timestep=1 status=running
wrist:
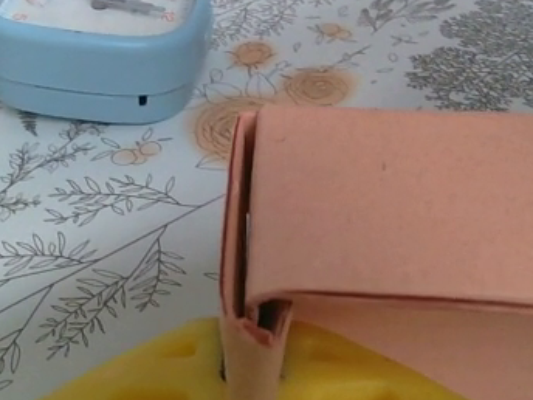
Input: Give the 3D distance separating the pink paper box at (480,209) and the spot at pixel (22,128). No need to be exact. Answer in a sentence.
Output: The pink paper box at (480,209) and the spot at pixel (22,128) sit about 8 in from each other.
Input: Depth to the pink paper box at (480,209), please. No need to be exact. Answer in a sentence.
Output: The camera sees the pink paper box at (480,209) at a depth of 3 in.
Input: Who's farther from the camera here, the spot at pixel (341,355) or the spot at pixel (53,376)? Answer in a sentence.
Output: Of the spot at pixel (341,355) and the spot at pixel (53,376), the more distant from the viewpoint is the spot at pixel (53,376).
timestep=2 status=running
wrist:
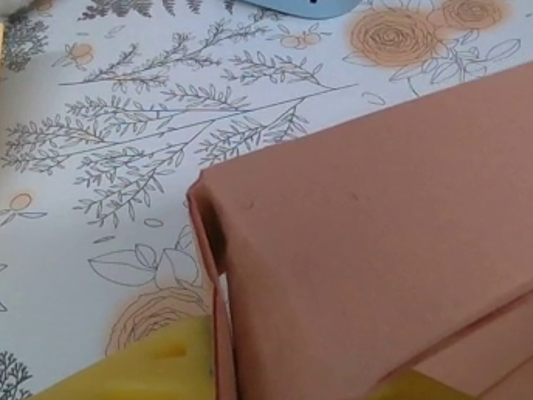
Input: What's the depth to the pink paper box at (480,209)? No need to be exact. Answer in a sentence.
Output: From the viewpoint of this photo, the pink paper box at (480,209) is 3 in away.
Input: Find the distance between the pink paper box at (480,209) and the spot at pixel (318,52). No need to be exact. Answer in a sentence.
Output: The estimated distance from the spot at pixel (318,52) to the pink paper box at (480,209) is 9 in.
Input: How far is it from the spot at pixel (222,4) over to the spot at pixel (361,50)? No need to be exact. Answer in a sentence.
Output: The vector from the spot at pixel (222,4) to the spot at pixel (361,50) has a length of 3 in.
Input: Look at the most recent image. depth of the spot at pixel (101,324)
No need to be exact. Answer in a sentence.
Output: The picture puts the spot at pixel (101,324) at a depth of 8 in.
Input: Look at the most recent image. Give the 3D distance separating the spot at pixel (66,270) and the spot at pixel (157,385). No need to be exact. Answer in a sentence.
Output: The straight-line distance between the spot at pixel (66,270) and the spot at pixel (157,385) is 6 in.
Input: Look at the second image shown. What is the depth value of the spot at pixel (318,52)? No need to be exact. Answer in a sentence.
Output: The spot at pixel (318,52) appears at a camera distance of 11 in.
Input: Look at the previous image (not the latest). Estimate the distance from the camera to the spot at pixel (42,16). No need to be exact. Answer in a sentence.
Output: The spot at pixel (42,16) sits 9 in from the camera.
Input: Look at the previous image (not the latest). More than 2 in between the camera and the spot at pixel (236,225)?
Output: yes
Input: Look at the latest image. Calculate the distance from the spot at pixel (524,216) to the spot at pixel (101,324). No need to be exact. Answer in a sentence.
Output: As the crow flies, the spot at pixel (524,216) to the spot at pixel (101,324) is 6 in.
